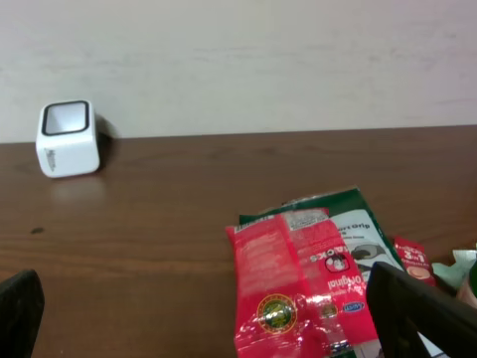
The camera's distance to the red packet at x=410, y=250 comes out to 319 mm.
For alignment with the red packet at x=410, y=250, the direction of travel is right.
